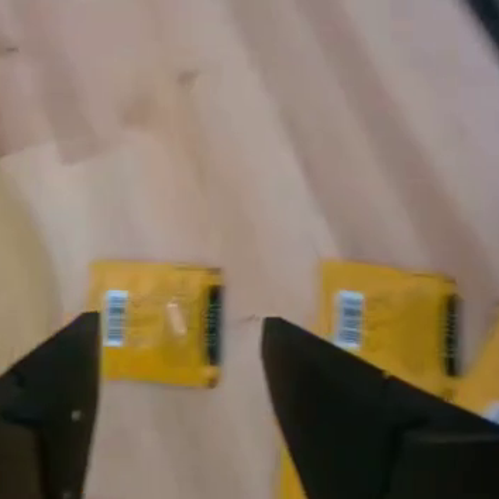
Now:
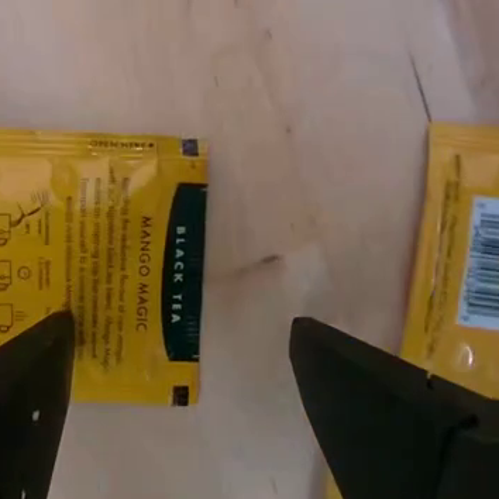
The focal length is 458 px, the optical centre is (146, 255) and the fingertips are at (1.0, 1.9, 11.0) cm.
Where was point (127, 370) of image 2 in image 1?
[185, 369]
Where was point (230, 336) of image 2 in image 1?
[234, 353]
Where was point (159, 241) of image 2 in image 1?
[201, 309]
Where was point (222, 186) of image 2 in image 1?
[230, 287]
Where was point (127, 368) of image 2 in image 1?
[185, 368]
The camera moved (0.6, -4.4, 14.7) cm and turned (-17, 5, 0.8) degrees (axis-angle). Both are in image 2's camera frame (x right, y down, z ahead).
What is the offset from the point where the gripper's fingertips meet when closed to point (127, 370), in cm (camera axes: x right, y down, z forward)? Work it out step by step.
Same point in image 1: (185, 369)
Lens distortion: small
Without the rotation = (185, 369) rotated by (17, -5, -0.8) degrees = (145, 230)
Disparity in y = 230 − 370 = -140 px
Pixels from centre = 230 − 255 = -25 px
Depth = (focal length × move down − pixels from centre × move ahead) / disparity = (458 × (-4.4) − (-25) × 14.7) / (-140) = (-2015.2 − (-367.5)) / (-140) = -1647.7 / (-140) = 11.8 cm
Right of the camera = (x − centre x) × depth / focal length = (127 − 146) × 11.8 / 458 = -0.5 cm
Down from the camera = (y − centre y) × depth / focal length = (370 − 255) × 11.8 / 458 = 3.0 cm
From the fingertips = (right, down, depth) − fingertips = (-0.5, 3.0, 11.8) − (1.0, 1.9, 11.0) = (-1.5, 1.1, 0.8) cm
If I closed now, would that point be between the fingertips? maybe
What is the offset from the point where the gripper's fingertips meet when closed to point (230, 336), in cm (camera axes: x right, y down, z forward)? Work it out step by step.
Same point in image 1: (234, 353)
Lens distortion: small
Without the rotation = (234, 353) rotated by (17, -5, -0.8) degrees = (192, 214)
Disparity in y = 214 − 336 = -122 px
Pixels from centre = 214 − 255 = -41 px
Depth = (focal length × move down − pixels from centre × move ahead) / disparity = (458 × (-4.4) − (-41) × 14.7) / (-122) = (-2015.2 − (-602.7)) / (-122) = -1412.5 / (-122) = 11.6 cm
Right of the camera = (x − centre x) × depth / focal length = (230 − 146) × 11.6 / 458 = 2.1 cm
Down from the camera = (y − centre y) × depth / focal length = (336 − 255) × 11.6 / 458 = 2.1 cm
From the fingertips = (right, down, depth) − fingertips = (2.1, 2.1, 11.6) − (1.0, 1.9, 11.0) = (1.1, 0.2, 0.6) cm
If I closed now, would that point be between the fingertips? maybe
